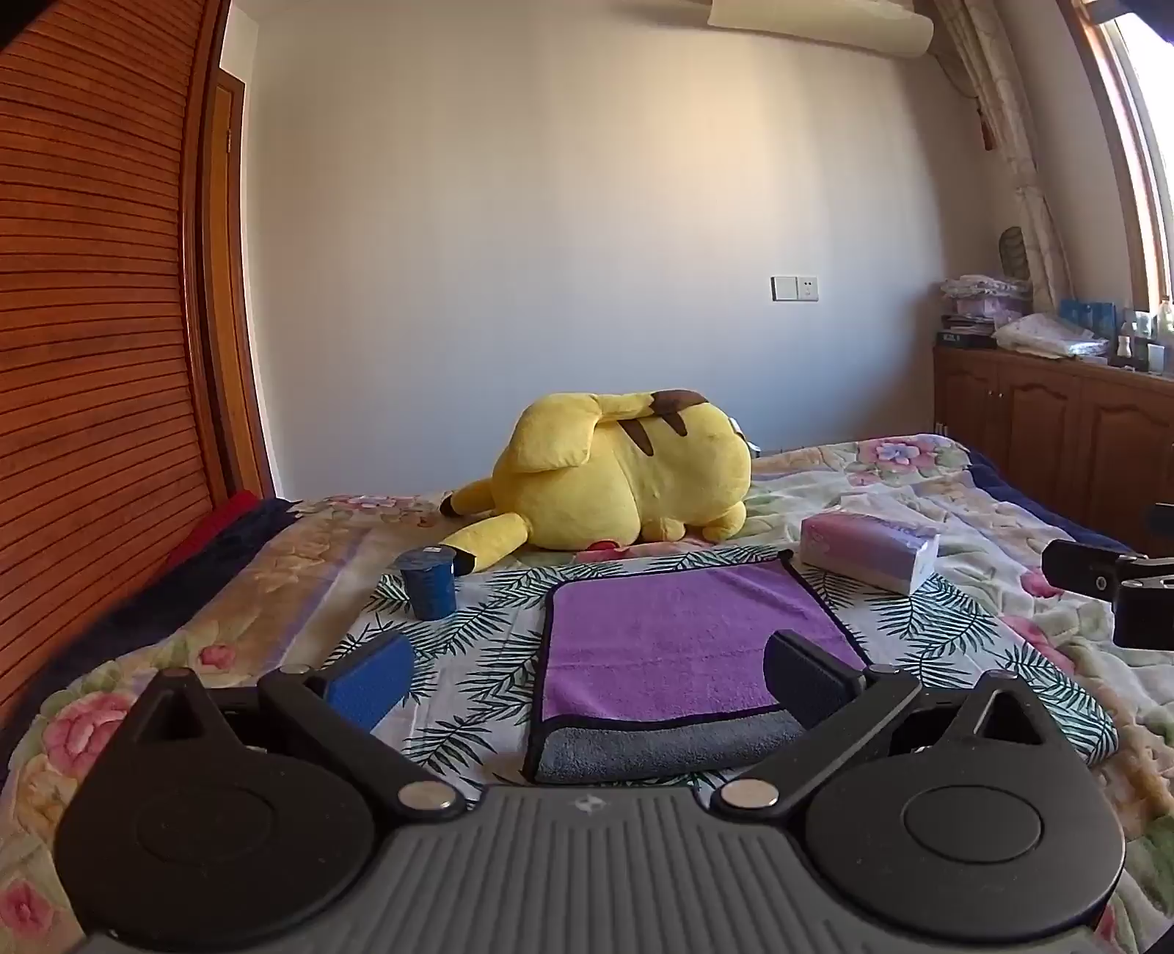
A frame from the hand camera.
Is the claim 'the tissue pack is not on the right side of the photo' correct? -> no
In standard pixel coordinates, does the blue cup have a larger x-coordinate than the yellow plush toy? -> no
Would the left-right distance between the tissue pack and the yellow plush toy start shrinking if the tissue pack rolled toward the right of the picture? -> no
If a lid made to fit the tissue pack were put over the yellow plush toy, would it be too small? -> yes
